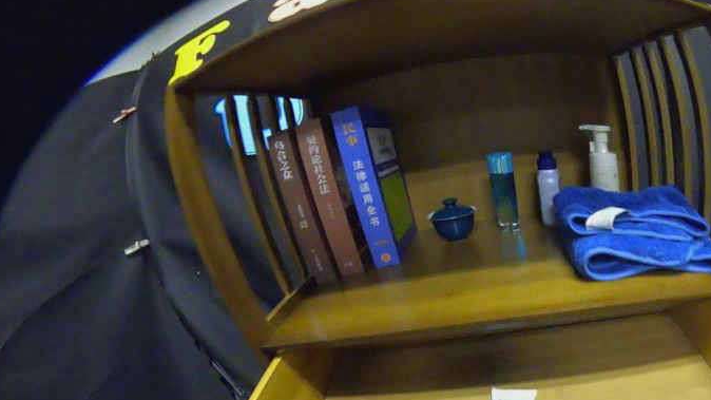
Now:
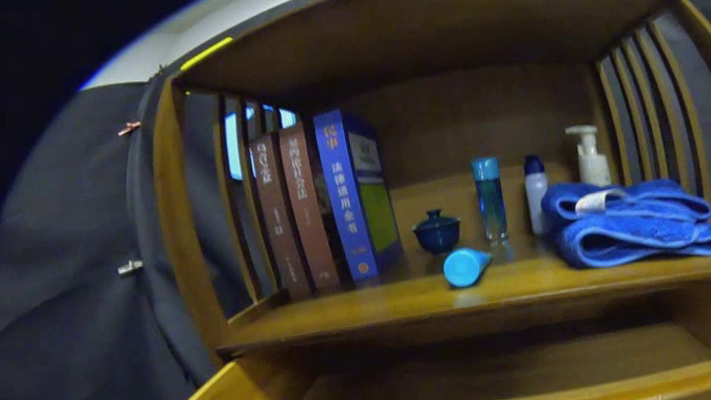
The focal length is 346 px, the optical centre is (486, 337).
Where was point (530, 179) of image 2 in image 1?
[542, 175]
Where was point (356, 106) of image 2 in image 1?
[368, 90]
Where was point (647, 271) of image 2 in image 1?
[644, 288]
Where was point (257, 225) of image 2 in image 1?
[281, 217]
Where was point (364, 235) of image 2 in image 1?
[386, 228]
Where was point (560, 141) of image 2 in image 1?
[573, 135]
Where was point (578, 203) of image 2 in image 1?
[588, 220]
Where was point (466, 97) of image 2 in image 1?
[481, 85]
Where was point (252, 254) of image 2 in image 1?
[279, 250]
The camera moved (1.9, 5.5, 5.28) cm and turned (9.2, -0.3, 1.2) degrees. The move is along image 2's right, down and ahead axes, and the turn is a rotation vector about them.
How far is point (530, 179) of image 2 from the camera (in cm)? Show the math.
Same point in image 1: (542, 175)
Lens distortion: too large to triangulate
Depth ≈ 43.8 cm
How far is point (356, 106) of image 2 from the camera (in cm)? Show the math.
Same point in image 1: (368, 90)
Lens distortion: too large to triangulate
Depth ≈ 44.5 cm
